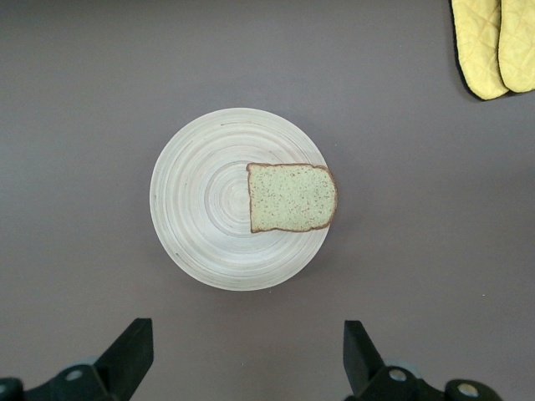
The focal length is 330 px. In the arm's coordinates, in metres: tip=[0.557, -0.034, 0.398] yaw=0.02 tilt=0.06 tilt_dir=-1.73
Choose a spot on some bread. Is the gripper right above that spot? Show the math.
Bread: at (294, 196)
Where the gripper would land: (266, 208)
Error right in the picture ≈ 0.045 m
Error up in the picture ≈ 0.019 m
Picture right, in the arm's axes = (cos(yaw), sin(yaw)) = (cos(0.02), sin(0.02)) = (1.000, 0.020)
Picture up, in the arm's axes = (-sin(yaw), cos(yaw)) = (-0.020, 1.000)
Move = error right × picture right + error up × picture up = 0.045 × (1.000, 0.020) + 0.019 × (-0.020, 1.000) = (0.045, 0.020) m
Goal = tip + move = (0.557, -0.034) + (0.045, 0.020) = (0.602, -0.014) m
Length of the move = √(0.045² + 0.020²) = 0.049 m
Lined up (within 0.02 m)? 0.049 ≥ 0.02, so no
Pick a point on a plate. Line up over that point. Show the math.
Plate: at (199, 194)
Where the gripper would land: (266, 208)
Error right in the picture ≈ -0.113 m
Error up in the picture ≈ 0.023 m
Picture right, in the arm's axes = (cos(yaw), sin(yaw)) = (cos(0.02), sin(0.02)) = (1.000, 0.020)
Picture up, in the arm's axes = (-sin(yaw), cos(yaw)) = (-0.020, 1.000)
Move = error right × picture right + error up × picture up = -0.113 × (1.000, 0.020) + 0.023 × (-0.020, 1.000) = (-0.113, 0.021) m
Goal = tip + move = (0.557, -0.034) + (-0.113, 0.021) = (0.444, -0.013) m
Length of the move = √((-0.113)² + 0.021²) = 0.115 m
Lined up before the move (within 0.02 m)? 0.115 ≥ 0.02, so no
